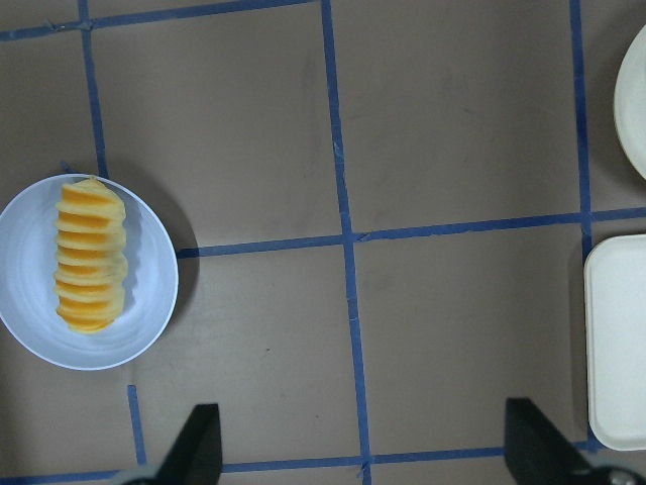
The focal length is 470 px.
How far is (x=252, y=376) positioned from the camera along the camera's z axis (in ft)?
1.64

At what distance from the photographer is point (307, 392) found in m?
0.50

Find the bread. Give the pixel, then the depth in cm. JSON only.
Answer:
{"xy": [89, 255], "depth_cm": 44.9}

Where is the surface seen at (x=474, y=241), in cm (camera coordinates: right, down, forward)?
(15.1, -0.2, 47.2)

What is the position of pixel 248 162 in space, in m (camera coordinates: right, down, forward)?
(-0.076, -0.083, 0.474)

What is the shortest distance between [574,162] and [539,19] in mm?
140

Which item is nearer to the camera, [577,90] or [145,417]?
[577,90]

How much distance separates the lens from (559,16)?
0.44m

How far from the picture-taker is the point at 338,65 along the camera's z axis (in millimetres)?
458

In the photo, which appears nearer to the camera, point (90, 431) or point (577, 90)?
point (577, 90)

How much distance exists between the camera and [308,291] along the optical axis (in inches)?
19.14

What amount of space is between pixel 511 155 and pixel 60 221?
44.1 cm

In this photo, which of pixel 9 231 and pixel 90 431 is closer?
pixel 9 231

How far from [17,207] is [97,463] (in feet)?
0.95

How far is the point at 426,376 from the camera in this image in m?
0.49

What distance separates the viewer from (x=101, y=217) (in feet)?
1.46

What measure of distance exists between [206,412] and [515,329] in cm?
41.4

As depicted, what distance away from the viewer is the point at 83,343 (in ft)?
1.63
